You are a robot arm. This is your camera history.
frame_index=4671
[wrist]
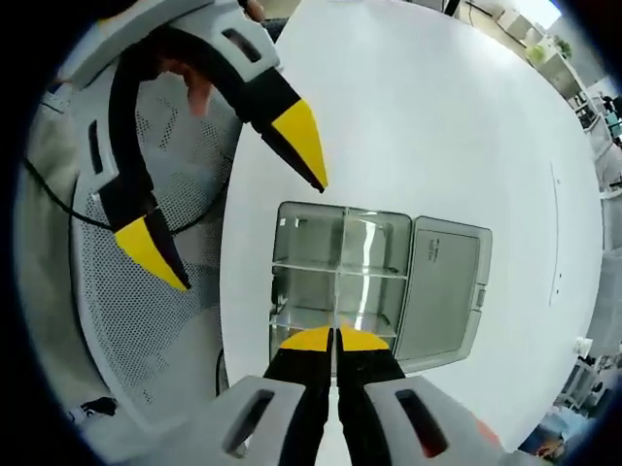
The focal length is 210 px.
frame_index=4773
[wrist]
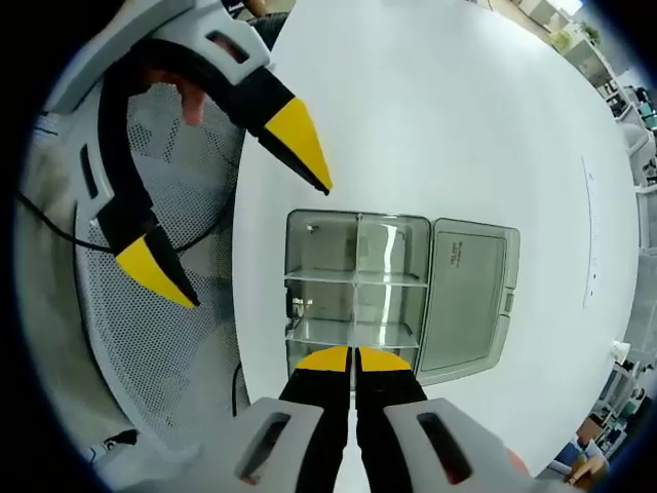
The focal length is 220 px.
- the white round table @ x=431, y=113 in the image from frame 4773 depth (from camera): 204 mm
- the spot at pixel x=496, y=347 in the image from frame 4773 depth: 189 mm
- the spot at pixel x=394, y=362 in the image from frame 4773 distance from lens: 84 mm
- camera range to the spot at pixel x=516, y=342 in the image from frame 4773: 207 mm
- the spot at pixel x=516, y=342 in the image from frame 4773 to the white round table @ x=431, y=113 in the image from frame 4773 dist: 319 mm
